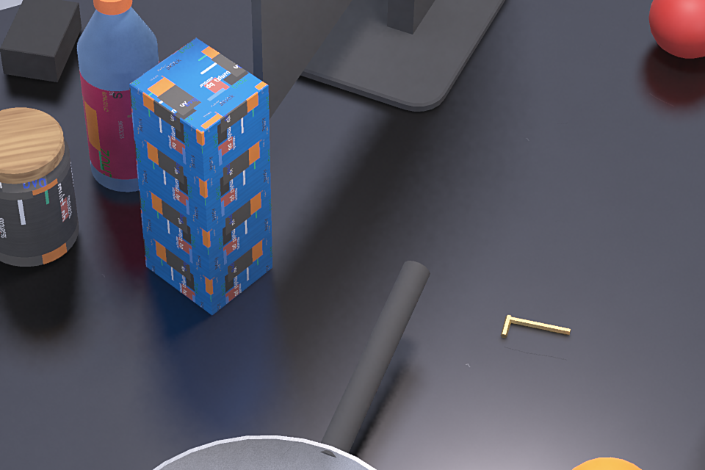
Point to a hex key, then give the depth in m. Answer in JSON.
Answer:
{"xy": [531, 324], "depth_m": 1.596}

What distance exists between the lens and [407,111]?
5.771ft

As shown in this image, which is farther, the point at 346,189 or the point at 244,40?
the point at 244,40

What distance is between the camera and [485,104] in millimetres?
1766

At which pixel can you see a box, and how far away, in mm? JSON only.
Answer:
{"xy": [203, 173], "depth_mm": 1482}

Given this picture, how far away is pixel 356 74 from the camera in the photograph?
177.4 cm

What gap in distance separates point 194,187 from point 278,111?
26.8cm

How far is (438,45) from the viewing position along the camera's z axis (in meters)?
1.80

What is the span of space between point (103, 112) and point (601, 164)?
0.42 meters

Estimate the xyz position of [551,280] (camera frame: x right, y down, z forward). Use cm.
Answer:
(16.0, 3.6, 163.2)

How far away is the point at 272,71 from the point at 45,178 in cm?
19.3

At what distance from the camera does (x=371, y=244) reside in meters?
1.66

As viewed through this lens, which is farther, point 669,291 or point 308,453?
point 669,291

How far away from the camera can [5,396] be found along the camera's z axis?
5.073 ft

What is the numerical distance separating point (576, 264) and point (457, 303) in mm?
107

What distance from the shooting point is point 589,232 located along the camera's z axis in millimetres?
1667

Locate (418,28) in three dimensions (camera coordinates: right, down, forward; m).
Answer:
(0.059, -0.184, 1.816)

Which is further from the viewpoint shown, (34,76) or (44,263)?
(34,76)

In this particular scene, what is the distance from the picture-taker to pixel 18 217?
1582 millimetres
